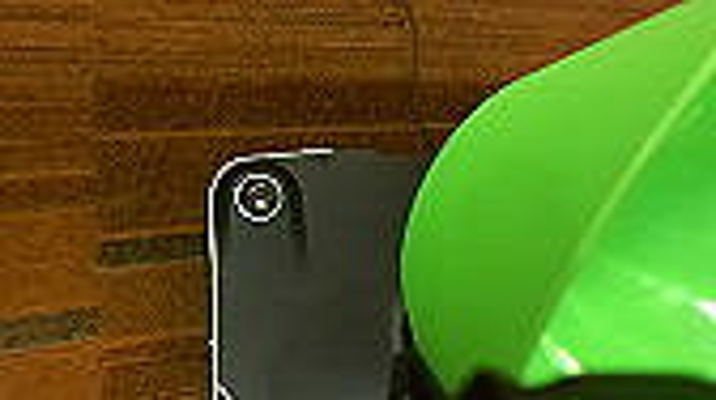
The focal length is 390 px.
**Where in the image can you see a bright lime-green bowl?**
(x=556, y=214)

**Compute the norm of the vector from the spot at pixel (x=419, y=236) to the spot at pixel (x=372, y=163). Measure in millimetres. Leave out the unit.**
356

